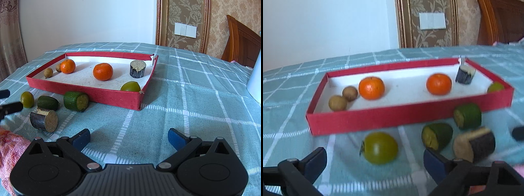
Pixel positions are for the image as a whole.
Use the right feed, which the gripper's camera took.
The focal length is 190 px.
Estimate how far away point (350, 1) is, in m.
0.827
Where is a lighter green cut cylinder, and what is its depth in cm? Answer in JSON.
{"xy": [467, 116], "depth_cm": 21.4}
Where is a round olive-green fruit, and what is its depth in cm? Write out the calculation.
Position in the image: (379, 147)
Endpoints: (363, 148), (398, 148)
Apparent size = 398 − 363 = 35 px
Physical size ≈ 3.5 cm
Distance from the camera = focal length × physical size ÷ apparent size = 190 × 3.5 ÷ 35 = 19.0 cm
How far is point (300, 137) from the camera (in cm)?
24.9
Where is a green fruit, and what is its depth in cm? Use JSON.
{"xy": [495, 87], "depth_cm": 26.3}
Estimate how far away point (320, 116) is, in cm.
23.1
